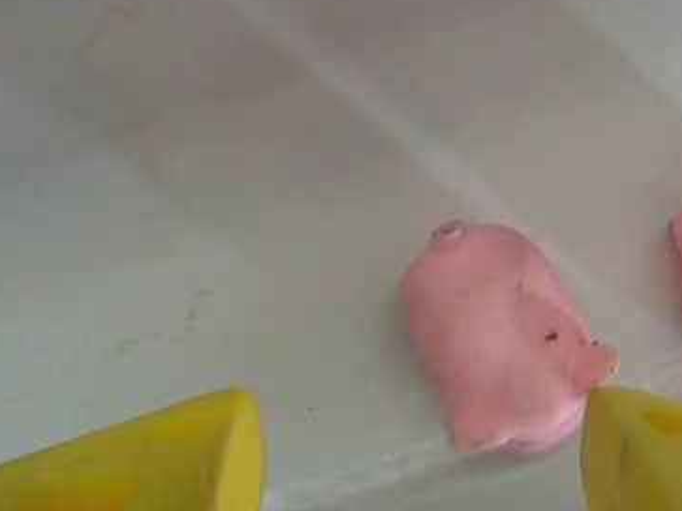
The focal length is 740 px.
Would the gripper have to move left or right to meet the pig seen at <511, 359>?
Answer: Pretty sure it's right.
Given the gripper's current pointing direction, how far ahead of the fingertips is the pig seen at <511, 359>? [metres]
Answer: The pig seen at <511, 359> is 0.031 m ahead.
